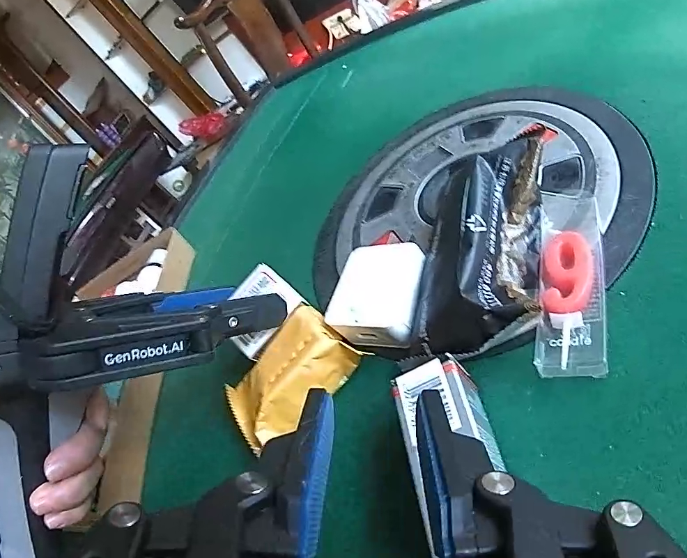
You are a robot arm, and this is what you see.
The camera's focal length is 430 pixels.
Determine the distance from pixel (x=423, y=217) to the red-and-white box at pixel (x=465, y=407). 14.6 cm
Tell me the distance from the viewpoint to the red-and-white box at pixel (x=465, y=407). 14.7 cm
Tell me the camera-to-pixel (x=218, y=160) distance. 60.8 cm
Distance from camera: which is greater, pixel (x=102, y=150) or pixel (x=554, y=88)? pixel (x=102, y=150)
